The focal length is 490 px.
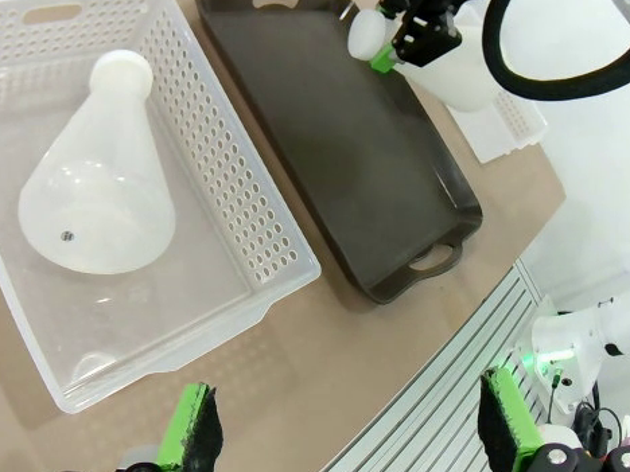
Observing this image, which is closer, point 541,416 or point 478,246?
point 478,246

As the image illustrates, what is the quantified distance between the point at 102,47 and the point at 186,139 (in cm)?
12.1

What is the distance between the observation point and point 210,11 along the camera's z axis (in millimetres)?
502

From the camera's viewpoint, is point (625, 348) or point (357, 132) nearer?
point (357, 132)

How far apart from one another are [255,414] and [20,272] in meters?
0.21

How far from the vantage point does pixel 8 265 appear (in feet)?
0.97

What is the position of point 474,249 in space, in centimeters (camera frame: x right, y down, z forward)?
(22.0, 1.8, 65.0)

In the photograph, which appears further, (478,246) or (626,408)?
(626,408)

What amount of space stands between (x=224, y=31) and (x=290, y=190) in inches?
7.92

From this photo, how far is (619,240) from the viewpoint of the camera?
4.812 feet

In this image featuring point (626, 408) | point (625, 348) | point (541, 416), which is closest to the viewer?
point (625, 348)

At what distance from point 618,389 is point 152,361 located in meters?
1.79

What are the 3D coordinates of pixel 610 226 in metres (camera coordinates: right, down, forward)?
(1.022, -0.039, 1.477)

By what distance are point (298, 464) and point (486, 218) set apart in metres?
0.48

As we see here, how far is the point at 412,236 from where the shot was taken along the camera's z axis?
570mm

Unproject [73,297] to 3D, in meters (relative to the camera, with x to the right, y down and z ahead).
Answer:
(-0.172, 0.043, 0.316)

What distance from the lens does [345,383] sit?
43.3 centimetres

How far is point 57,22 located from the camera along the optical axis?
0.33 meters

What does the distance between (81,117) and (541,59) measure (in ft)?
5.05

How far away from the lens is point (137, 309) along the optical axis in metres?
0.34

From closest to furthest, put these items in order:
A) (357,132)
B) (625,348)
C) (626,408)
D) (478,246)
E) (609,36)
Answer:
(357,132) < (478,246) < (625,348) < (609,36) < (626,408)

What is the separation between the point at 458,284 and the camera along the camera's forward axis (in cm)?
59.8

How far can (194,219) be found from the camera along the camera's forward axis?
0.40 meters
